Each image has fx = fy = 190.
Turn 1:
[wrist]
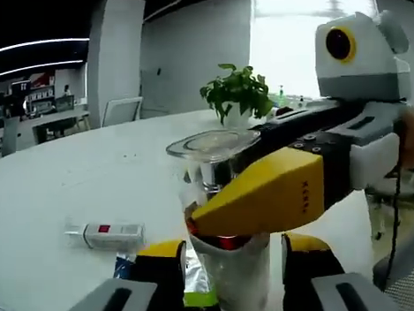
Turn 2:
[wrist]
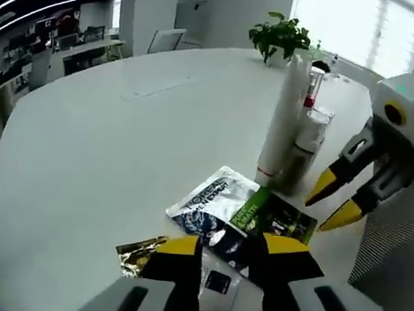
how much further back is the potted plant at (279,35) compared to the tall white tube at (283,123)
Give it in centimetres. 59.8 cm
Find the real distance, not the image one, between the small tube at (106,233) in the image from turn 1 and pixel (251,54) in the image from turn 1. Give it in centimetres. 262.4 cm
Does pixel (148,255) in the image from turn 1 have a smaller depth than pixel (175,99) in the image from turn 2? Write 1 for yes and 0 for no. 1
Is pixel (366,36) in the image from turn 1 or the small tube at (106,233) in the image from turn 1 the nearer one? pixel (366,36) in the image from turn 1
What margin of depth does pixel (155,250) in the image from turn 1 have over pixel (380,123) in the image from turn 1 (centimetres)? 3.0 cm
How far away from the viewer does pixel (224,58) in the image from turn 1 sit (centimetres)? 243.9 cm
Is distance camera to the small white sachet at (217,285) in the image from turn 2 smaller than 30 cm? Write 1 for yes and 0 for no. 1
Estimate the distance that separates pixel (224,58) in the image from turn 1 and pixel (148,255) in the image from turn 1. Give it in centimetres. 277.6 cm
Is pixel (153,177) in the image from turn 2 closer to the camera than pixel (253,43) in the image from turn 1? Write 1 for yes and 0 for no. 1
